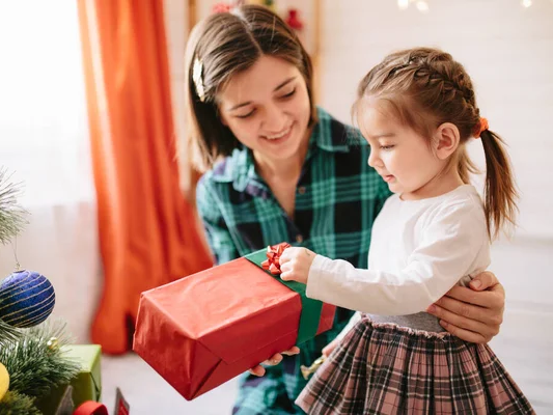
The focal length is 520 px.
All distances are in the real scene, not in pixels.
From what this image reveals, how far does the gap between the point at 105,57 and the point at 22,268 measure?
2.56ft

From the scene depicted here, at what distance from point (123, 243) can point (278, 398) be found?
928mm

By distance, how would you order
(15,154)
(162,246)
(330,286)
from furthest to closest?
1. (162,246)
2. (15,154)
3. (330,286)

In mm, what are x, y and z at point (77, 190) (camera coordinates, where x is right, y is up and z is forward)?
(-732, 63, 1918)

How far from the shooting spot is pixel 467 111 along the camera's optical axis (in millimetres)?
936

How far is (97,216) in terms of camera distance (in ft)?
6.53

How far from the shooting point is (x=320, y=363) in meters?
1.17

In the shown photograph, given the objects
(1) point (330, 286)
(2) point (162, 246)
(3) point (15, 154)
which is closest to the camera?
(1) point (330, 286)

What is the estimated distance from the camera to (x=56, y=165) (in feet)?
6.02

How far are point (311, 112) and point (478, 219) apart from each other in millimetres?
588

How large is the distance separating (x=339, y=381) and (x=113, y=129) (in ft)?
4.32

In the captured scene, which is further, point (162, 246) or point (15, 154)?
point (162, 246)

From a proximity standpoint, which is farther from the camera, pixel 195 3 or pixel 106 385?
pixel 195 3

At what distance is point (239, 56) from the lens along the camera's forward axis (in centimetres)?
114

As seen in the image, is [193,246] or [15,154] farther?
[193,246]

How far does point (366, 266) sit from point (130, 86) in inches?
44.2

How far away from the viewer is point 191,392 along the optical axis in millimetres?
849

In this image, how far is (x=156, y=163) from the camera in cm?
207

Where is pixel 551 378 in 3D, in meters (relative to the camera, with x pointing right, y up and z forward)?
(0.81, -0.50, 1.54)

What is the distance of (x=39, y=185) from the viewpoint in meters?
1.81

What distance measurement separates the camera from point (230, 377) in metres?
0.91

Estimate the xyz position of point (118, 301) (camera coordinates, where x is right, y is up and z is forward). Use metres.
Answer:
(-0.60, -0.36, 2.00)

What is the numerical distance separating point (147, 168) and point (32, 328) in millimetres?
1053
